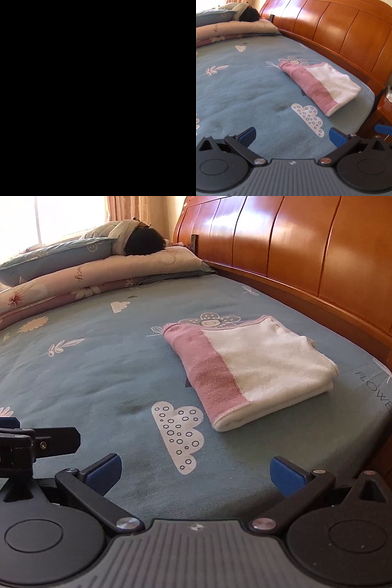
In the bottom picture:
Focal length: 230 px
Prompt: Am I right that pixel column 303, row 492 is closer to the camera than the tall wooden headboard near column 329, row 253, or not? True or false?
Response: true

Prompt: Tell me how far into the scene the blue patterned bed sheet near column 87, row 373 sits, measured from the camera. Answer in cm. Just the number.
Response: 43.6

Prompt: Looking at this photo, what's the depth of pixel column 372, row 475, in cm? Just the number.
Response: 6.9

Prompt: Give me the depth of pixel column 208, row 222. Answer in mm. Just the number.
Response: 1058

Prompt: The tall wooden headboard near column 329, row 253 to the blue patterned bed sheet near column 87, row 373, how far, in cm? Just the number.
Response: 70.3

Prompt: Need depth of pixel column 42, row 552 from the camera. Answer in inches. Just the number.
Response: 1.4

